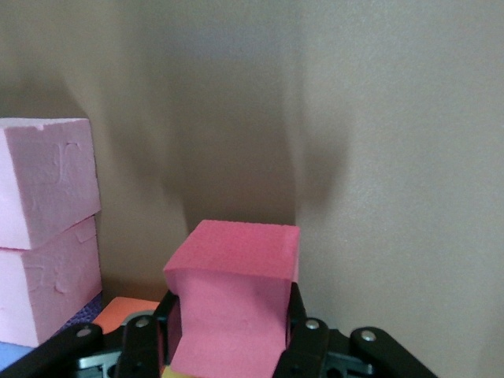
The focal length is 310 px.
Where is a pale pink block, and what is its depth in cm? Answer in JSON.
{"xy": [48, 172], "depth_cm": 16.4}
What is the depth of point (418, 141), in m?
0.167
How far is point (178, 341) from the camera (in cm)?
14.1
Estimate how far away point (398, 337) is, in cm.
20.4
